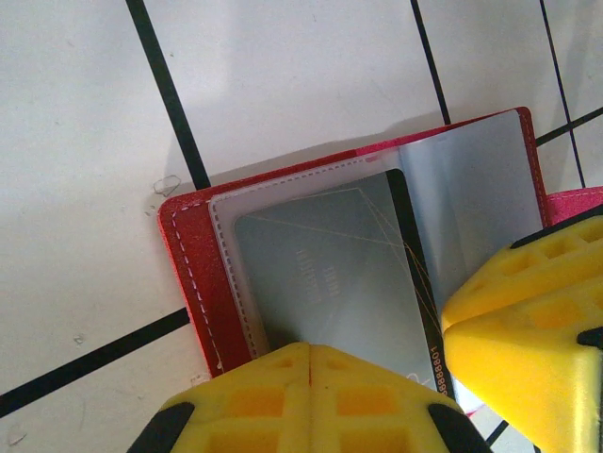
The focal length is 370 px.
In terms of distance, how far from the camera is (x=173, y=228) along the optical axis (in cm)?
8.3

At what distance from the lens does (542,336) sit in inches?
3.29

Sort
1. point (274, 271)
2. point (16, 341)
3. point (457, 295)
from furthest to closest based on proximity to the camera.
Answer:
point (457, 295), point (274, 271), point (16, 341)

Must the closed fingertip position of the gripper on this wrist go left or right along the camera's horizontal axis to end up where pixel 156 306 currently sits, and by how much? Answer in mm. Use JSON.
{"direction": "left", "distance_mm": 34}

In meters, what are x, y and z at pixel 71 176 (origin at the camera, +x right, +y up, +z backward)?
(-0.048, 0.011, -0.077)

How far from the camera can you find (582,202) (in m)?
0.16

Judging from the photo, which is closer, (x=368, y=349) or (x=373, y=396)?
(x=373, y=396)

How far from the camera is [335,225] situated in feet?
0.34

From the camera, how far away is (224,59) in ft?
0.31

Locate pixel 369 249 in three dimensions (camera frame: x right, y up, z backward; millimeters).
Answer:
(20, -6, -107)

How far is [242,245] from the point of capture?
0.293 ft

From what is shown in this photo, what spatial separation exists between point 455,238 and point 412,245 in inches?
0.80

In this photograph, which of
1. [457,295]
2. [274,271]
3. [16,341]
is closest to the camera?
[16,341]

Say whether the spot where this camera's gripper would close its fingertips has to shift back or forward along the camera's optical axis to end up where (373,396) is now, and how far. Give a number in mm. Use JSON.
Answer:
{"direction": "back", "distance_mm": 22}

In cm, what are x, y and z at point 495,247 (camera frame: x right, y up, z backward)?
(7.2, -0.7, -13.6)

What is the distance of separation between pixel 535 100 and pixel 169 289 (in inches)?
7.37

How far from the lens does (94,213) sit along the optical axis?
3.10 inches

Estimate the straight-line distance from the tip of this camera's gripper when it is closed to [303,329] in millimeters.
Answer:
8

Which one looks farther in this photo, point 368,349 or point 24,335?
point 368,349

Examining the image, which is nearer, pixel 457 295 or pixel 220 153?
pixel 220 153

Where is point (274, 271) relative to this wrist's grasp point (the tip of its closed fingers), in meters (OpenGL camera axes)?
(-0.008, 0.024, 0.001)

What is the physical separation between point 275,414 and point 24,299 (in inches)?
2.12

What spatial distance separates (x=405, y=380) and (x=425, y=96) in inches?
4.08

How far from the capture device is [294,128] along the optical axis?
106mm

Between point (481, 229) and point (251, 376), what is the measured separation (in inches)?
3.88

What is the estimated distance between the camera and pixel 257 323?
0.297ft

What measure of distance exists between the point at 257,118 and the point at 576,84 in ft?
0.65
